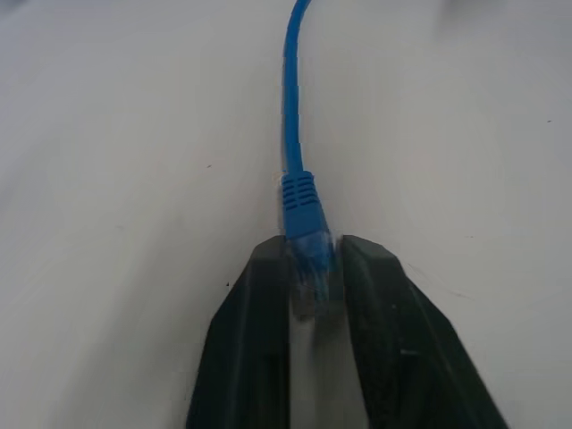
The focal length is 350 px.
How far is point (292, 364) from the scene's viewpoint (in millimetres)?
90

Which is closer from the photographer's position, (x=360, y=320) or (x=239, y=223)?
(x=360, y=320)

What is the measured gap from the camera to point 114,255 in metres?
0.10

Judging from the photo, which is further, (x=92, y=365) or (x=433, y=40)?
(x=433, y=40)

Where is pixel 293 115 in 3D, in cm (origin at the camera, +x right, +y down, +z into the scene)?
(0.3, -3.3, 11.8)

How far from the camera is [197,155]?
0.375 feet

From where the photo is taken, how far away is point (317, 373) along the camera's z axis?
0.09 meters

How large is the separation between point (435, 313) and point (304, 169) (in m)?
0.06

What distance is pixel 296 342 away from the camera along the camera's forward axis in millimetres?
91

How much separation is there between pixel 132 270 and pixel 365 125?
0.09 metres

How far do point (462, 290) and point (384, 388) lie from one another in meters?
0.05

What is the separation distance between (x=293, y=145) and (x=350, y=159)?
0.064 ft

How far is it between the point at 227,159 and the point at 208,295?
0.143ft

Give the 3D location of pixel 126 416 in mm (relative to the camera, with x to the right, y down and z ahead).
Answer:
(-40, 50, 87)

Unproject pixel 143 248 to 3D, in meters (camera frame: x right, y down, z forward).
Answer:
(-0.042, 0.010, 0.104)

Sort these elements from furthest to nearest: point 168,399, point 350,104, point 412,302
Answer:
point 350,104 → point 168,399 → point 412,302

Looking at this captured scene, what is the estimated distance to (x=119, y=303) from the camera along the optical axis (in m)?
0.10

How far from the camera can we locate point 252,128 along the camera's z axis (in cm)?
11.9

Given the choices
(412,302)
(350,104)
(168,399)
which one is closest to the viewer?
(412,302)

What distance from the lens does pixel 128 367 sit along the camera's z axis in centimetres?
9.2

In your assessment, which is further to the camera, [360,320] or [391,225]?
[391,225]

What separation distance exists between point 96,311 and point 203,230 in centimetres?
3.7

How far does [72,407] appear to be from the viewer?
0.287 ft
